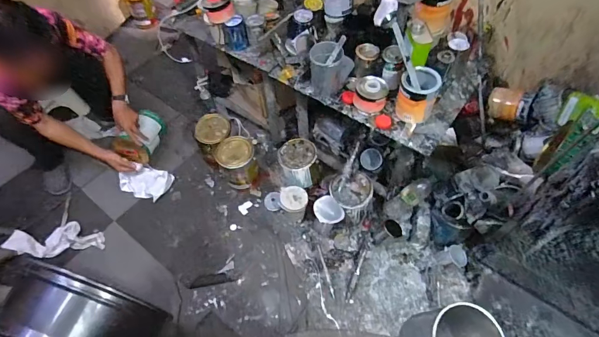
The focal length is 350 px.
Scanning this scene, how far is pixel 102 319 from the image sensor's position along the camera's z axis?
1.03 metres

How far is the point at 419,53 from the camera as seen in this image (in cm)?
103.3

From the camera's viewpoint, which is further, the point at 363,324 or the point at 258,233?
the point at 258,233

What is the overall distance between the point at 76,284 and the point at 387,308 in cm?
102.5

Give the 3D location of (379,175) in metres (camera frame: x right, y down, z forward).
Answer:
(0.317, 0.029, 1.410)

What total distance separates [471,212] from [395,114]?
45.4cm

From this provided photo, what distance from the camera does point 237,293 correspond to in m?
1.37

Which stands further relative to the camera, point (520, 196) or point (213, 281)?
point (213, 281)

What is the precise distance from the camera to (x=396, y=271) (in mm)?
1385

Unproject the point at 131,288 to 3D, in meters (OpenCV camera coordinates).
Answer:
(-0.636, 0.454, 1.348)

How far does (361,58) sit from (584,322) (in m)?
1.14

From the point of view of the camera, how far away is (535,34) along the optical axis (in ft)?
3.61

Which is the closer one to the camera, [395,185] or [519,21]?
[519,21]

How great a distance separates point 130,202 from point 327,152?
2.986 ft

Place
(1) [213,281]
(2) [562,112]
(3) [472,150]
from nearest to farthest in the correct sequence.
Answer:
(2) [562,112] → (3) [472,150] → (1) [213,281]

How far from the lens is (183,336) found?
4.147 feet

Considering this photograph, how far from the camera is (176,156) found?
1.66 metres

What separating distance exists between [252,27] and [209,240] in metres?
0.86

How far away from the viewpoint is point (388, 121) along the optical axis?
43.13 inches

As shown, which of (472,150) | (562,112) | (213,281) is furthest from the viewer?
(213,281)

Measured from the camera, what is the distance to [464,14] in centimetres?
119.5

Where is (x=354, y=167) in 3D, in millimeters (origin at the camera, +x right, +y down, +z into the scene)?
(211, -3, 1370)

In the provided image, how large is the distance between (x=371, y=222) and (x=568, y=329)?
0.74 meters
